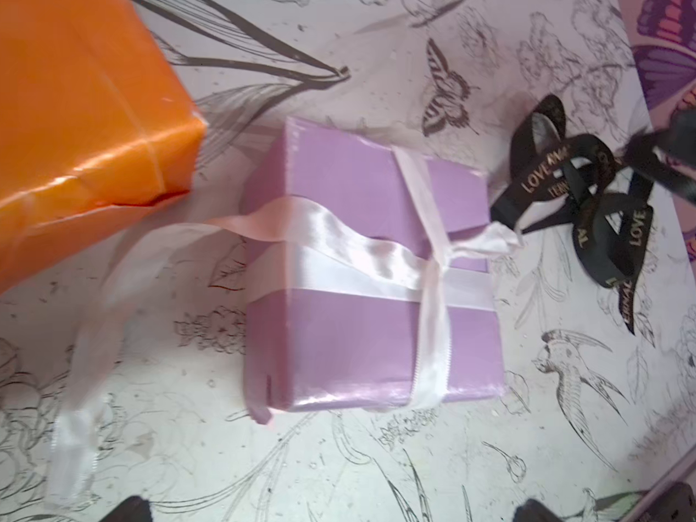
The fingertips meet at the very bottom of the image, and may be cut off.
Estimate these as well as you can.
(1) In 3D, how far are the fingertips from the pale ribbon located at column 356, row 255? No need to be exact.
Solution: Around 4in.
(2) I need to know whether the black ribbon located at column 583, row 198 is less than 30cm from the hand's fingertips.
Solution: No.
